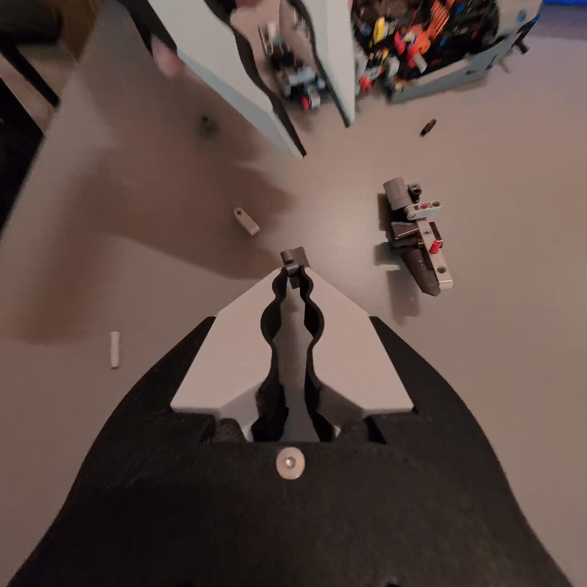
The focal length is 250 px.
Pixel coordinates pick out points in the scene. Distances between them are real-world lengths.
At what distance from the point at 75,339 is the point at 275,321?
159 mm

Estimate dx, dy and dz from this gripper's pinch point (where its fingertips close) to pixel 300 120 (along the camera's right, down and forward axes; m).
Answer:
(0.006, -0.141, 0.070)

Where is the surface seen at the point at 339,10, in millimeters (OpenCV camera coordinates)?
(17, -103, 90)

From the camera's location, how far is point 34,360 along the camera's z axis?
0.167m

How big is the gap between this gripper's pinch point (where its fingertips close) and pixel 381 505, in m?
0.121

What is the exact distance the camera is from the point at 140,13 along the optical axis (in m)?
0.096

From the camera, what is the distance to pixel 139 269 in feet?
0.605

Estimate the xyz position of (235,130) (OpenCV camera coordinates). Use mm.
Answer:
(-51, -144, 218)

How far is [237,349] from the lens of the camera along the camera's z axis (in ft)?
0.262

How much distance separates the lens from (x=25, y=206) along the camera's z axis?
7.65 inches

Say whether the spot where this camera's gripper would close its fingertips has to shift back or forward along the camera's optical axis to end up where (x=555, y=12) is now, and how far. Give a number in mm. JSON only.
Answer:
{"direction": "forward", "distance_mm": 111}

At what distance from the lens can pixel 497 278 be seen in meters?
0.188

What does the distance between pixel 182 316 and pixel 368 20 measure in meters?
0.279

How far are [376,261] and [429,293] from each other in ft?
0.159

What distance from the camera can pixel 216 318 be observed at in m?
0.093

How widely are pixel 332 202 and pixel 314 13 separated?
0.391 ft

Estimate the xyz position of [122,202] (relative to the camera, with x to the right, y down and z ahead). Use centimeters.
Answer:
(-13.7, -7.3, 19.8)

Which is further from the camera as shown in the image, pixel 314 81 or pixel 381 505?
pixel 314 81

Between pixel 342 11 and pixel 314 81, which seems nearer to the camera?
pixel 342 11

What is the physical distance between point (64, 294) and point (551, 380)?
349 millimetres

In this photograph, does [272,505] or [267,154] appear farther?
[267,154]

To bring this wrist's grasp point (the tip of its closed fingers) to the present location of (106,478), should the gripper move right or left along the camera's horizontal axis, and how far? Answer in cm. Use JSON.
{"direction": "left", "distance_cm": 3.9}

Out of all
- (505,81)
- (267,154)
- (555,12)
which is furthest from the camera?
(555,12)

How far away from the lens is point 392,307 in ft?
0.595

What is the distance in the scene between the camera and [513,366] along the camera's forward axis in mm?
172

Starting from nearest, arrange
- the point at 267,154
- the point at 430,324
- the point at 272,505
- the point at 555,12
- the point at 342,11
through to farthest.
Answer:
the point at 272,505, the point at 342,11, the point at 430,324, the point at 267,154, the point at 555,12

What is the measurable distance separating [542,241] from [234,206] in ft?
0.814
